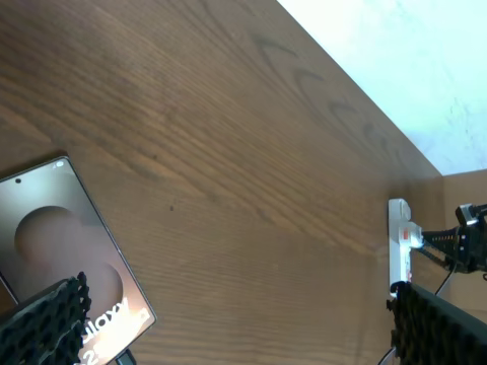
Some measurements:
Along the gripper's pointing direction, the phone seen at column 29, row 217 lies ahead of the fingertips by 12.7 cm.
To center on the phone seen at column 29, row 217, the arm must translate left.
